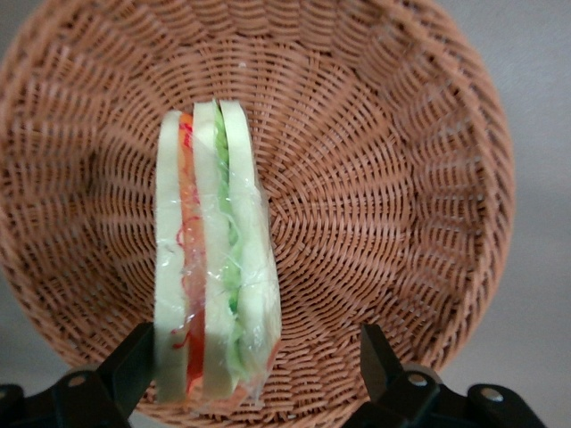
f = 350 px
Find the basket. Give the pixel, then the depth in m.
(x=427, y=177), 0.208 meters

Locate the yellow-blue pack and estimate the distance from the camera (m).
Can't see any yellow-blue pack

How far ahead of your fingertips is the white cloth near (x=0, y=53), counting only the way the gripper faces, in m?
Not visible

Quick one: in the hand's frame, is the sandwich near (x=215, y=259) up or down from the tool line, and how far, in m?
0.036 meters up

